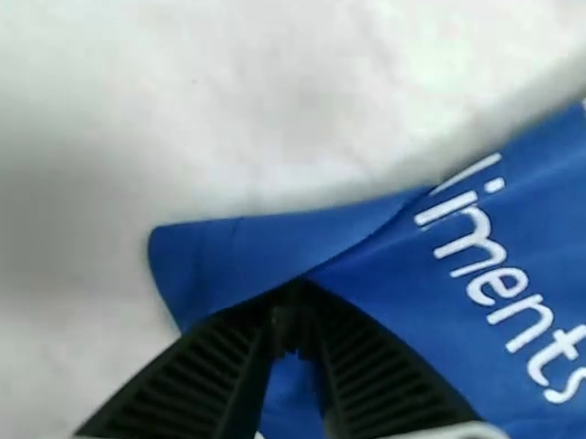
| the spot at 235,43 camera depth | 8.3 centimeters. |
| the spot at 434,273 camera distance | 12.6 centimeters. |
| camera proximity the spot at 68,264 vs the spot at 369,297 | The spot at 68,264. |
| depth of the spot at 49,288 | 10.9 centimeters. |
| depth of the spot at 148,78 | 8.4 centimeters. |
| the spot at 129,330–the spot at 68,264 distance | 2.2 centimeters. |
